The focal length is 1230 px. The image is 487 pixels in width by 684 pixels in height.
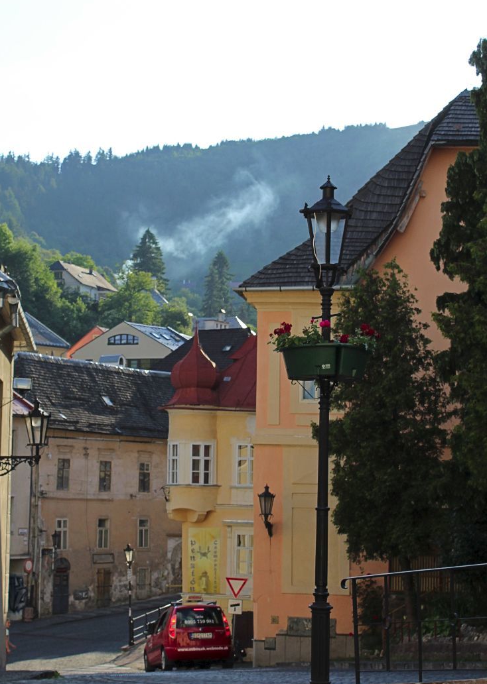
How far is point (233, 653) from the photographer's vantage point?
30254mm

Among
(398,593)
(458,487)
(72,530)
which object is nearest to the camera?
(398,593)

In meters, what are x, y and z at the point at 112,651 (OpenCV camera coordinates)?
(-4.34, 10.28, 40.34)

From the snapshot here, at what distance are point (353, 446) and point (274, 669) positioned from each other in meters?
4.81

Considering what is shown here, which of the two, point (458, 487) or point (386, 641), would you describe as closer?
point (386, 641)

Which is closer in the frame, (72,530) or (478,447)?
(478,447)

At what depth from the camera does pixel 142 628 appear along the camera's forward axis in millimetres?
45802

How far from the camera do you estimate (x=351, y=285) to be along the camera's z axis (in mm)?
29555

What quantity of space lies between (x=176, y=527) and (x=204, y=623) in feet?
117

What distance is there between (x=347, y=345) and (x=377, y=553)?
13427 mm

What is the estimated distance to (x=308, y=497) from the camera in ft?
96.9

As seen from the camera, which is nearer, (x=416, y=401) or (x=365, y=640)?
(x=365, y=640)

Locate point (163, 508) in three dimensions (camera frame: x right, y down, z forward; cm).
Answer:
(-401, 838, 6134)

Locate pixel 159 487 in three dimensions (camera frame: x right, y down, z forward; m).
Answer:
(-4.21, 7.31, 61.33)

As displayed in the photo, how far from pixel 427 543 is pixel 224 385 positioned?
62.0ft

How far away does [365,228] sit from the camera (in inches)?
1225

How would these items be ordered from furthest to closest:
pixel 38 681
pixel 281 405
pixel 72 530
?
pixel 72 530 → pixel 281 405 → pixel 38 681

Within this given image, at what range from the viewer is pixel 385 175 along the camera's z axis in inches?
1249

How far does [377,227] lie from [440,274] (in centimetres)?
208

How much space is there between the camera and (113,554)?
5742 centimetres

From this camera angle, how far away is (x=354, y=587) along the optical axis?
11442mm

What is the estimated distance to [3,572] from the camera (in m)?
26.5

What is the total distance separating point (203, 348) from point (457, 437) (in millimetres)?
50337
